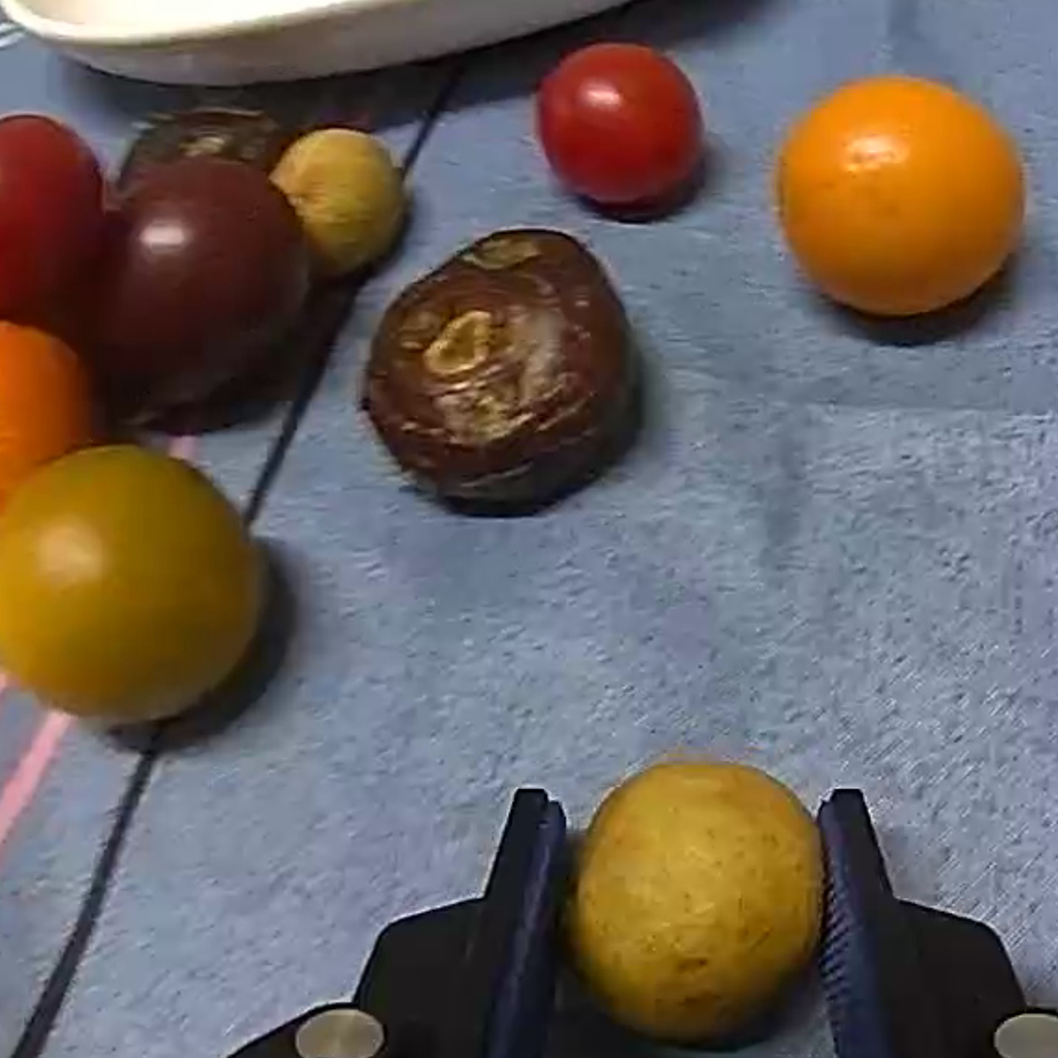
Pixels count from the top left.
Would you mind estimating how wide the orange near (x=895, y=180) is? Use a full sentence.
The span of the orange near (x=895, y=180) from edge to edge is 0.038m.
